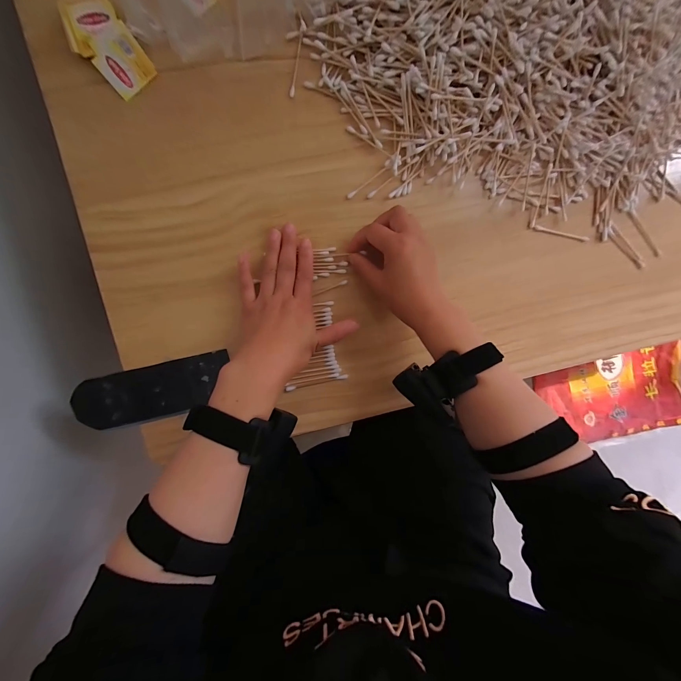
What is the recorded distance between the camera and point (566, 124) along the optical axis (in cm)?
33.2

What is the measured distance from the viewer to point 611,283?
385 mm

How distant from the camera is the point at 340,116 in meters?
0.325

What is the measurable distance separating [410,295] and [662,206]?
15.24 inches

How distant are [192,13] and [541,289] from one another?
1.596 feet

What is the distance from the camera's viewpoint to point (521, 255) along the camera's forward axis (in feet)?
1.185

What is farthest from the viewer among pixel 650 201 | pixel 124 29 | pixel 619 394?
pixel 619 394

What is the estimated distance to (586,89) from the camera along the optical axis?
0.325 meters

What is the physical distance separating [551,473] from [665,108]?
45.6 centimetres

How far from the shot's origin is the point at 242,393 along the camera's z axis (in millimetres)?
242

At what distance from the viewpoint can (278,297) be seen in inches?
12.07

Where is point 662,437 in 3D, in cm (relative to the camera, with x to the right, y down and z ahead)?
(111.5, 33.4, 103.3)

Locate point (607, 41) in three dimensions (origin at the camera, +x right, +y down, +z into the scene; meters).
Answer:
(0.285, -0.320, 0.319)

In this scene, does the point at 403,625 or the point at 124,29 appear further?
the point at 124,29

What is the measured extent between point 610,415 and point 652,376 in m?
0.199

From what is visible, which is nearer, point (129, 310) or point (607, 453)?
point (129, 310)

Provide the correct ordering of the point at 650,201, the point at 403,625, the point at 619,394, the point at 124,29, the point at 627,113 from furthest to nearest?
the point at 619,394
the point at 650,201
the point at 627,113
the point at 124,29
the point at 403,625

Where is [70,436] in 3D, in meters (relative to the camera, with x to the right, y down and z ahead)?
(-0.362, 0.128, 0.399)

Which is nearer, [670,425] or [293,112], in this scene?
[293,112]

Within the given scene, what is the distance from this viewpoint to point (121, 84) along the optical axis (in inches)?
11.83

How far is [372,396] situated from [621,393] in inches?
44.02

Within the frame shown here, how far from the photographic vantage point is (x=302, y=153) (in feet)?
1.095

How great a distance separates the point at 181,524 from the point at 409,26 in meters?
0.479
